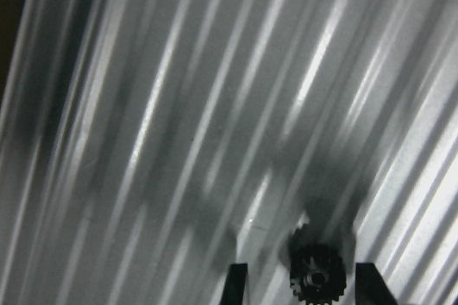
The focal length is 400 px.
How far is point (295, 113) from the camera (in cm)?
14.7
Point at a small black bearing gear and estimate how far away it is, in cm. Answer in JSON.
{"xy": [316, 272], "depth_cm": 15.1}
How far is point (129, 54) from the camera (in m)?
0.143
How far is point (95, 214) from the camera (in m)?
0.158
